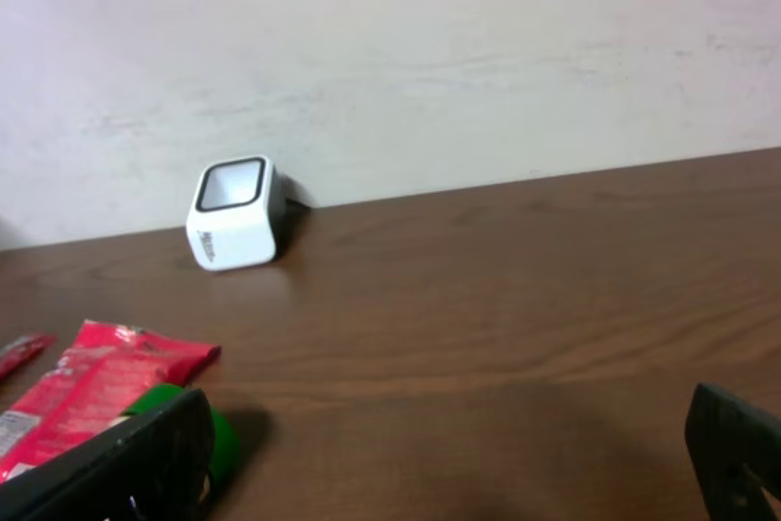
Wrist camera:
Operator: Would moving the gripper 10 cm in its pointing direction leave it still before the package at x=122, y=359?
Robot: yes
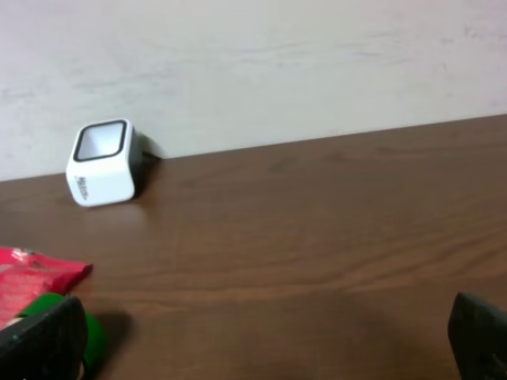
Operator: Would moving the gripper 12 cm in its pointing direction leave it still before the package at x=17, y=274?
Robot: yes
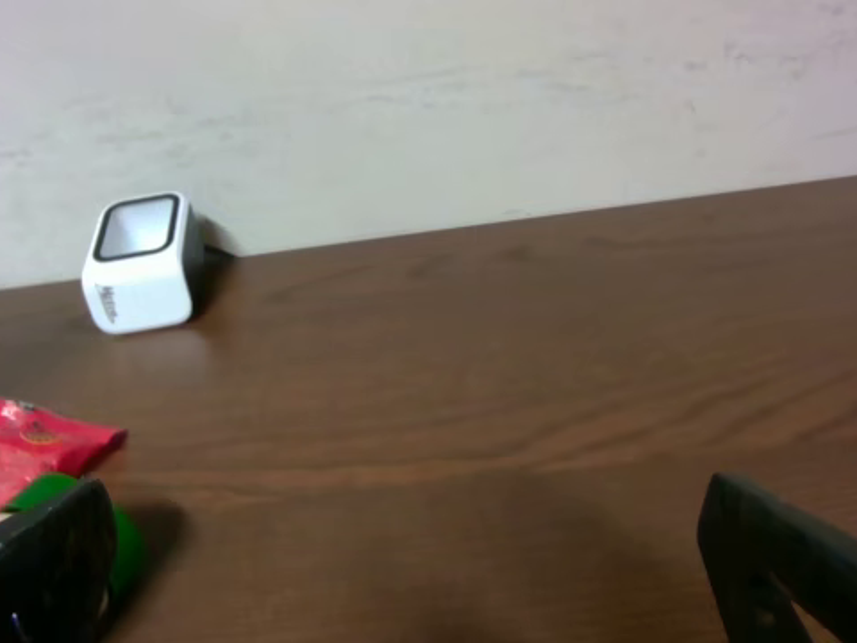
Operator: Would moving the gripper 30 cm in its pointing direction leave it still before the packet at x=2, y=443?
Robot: no
